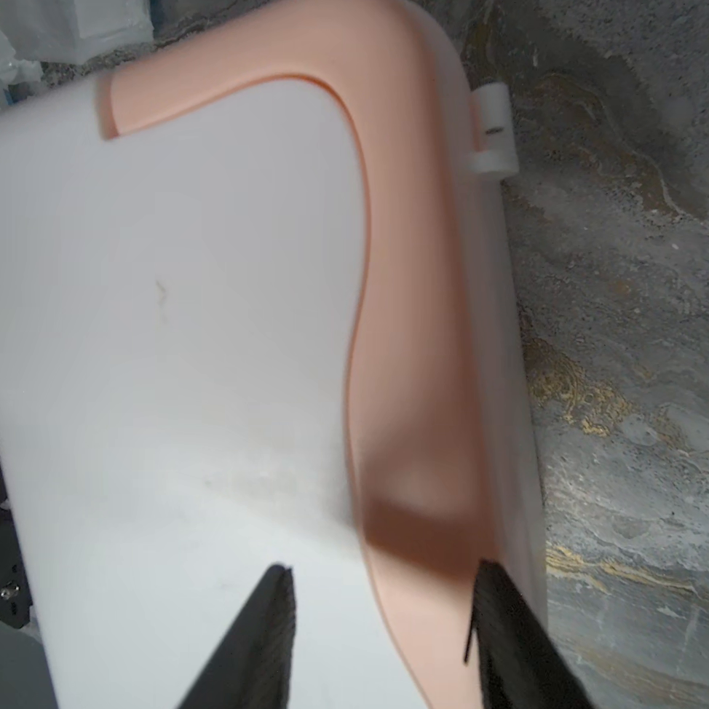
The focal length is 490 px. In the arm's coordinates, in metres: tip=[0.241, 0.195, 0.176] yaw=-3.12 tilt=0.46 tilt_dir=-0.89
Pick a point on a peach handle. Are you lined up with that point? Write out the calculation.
Peach handle: pixel (416, 342)
Going straight down, the gripper lands at: (413, 547)
Offset right in the image ≈ 0.000 m
Offset up in the image ≈ 0.044 m
Image right, in the arm's axes = (cos(yaw), sin(yaw)) = (cos(-3.12), sin(-3.12)) = (-1.000, -0.022)
Image up, in the arm's axes = (-sin(yaw), cos(yaw)) = (0.022, -1.000)
Move = offset right × image right + offset up × image up = 0.000 × (-1.000, -0.022) + 0.044 × (0.022, -1.000) = (0.001, -0.044) m
New position = tip + move = (0.241, 0.195) + (0.001, -0.044) = (0.242, 0.151) m
Length of the move = √(0.001² + (-0.044)²) = 0.044 m
Lined up (within 0.02 m)? 0.044 ≥ 0.02, so no
